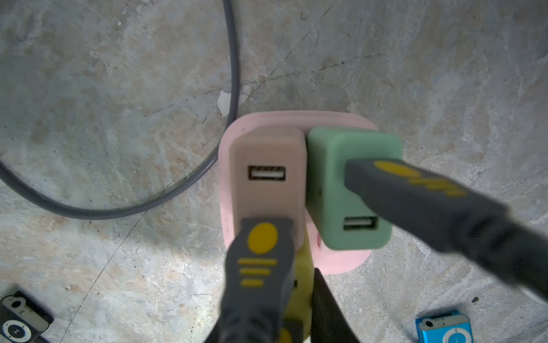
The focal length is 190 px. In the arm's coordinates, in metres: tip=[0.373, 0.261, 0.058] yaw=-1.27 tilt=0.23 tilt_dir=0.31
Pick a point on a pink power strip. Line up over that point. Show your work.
Pink power strip: at (334, 262)
Spot straight below the gripper: (280, 220)
Gap right in the image ≈ 0.036 m
Gap up in the image ≈ -0.013 m
Image right, in the arm's axes = (cos(yaw), sin(yaw)) = (cos(-1.27), sin(-1.27)) = (0.296, -0.955)
Image up, in the arm's axes = (-sin(yaw), cos(yaw)) = (0.955, 0.296)
Move = gap right × image right + gap up × image up = 0.036 × (0.296, -0.955) + (-0.013) × (0.955, 0.296) = (-0.002, -0.038) m
Goal = tip + move = (0.373, 0.261) + (-0.002, -0.038) = (0.371, 0.223) m
Distance to move = √((-0.002)² + (-0.038)²) = 0.038 m
Lined up before moving (within 0.02 m)? 0.038 ≥ 0.02, so no
